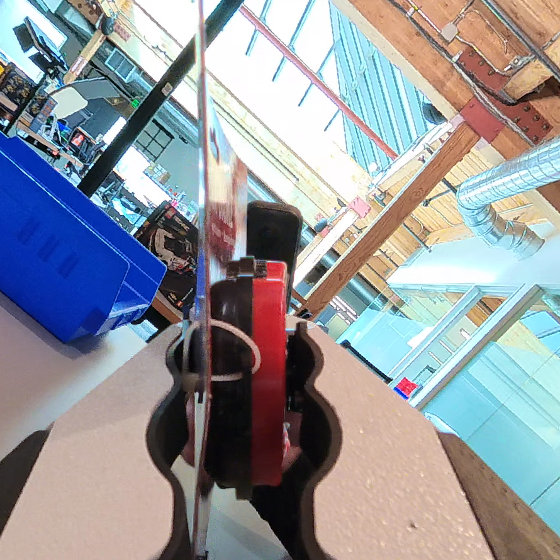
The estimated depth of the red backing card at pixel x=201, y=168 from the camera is 11.2 cm.
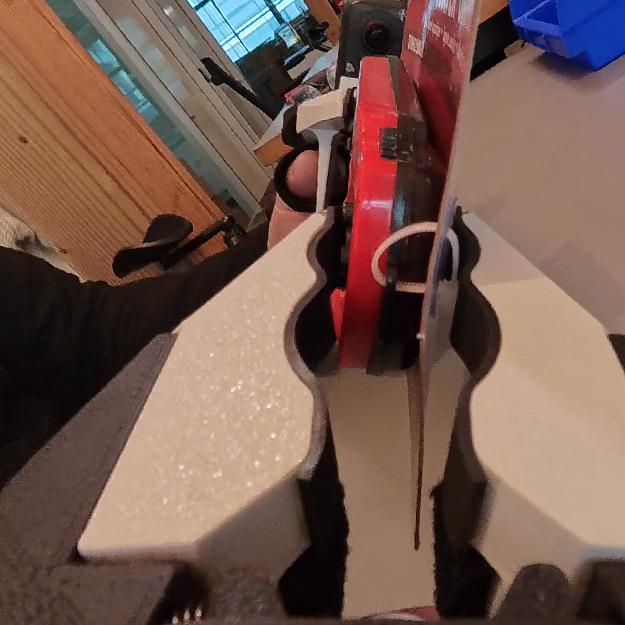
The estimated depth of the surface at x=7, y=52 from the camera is 76.5 cm.
